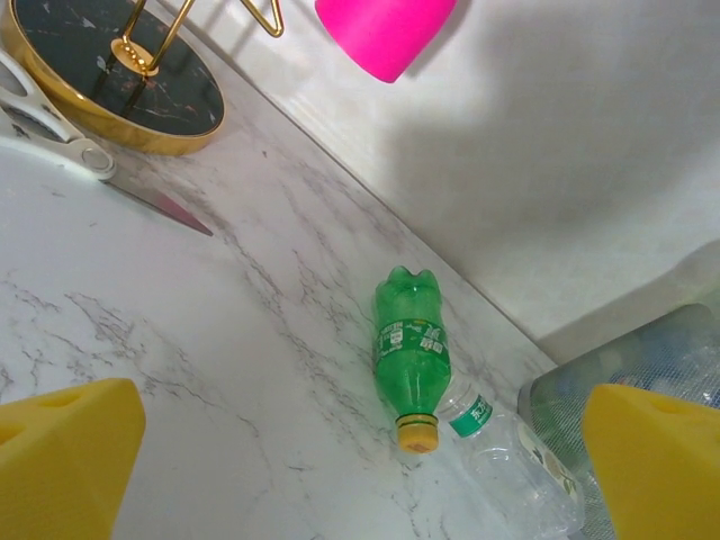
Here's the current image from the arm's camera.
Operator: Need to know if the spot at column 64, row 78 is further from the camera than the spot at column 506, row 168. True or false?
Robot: False
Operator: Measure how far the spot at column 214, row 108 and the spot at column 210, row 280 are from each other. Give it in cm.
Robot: 16.1cm
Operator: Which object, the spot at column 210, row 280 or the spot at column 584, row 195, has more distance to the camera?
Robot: The spot at column 584, row 195
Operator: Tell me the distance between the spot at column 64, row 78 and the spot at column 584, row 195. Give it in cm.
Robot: 52.7cm
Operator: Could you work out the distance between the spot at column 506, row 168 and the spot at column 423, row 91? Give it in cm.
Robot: 13.6cm
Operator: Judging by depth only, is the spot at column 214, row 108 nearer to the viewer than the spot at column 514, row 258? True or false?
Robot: True
